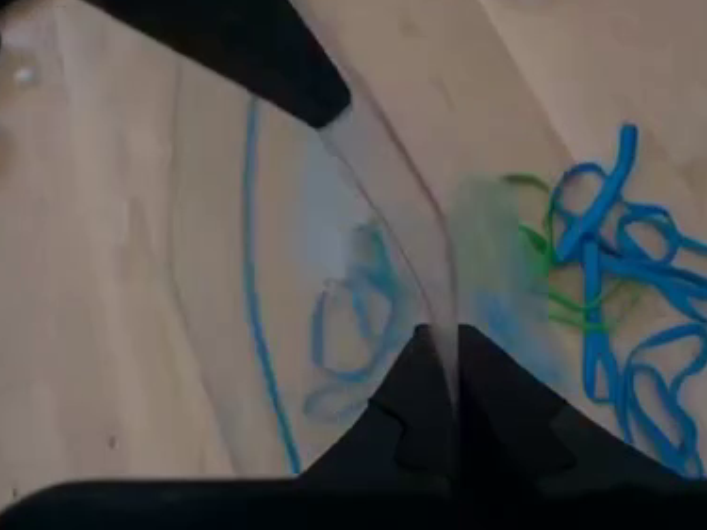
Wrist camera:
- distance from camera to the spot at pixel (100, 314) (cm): 41
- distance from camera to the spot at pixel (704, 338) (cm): 28
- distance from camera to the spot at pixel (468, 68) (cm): 37
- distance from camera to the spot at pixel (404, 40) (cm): 39
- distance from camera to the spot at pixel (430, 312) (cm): 33
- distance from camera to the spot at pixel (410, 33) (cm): 39
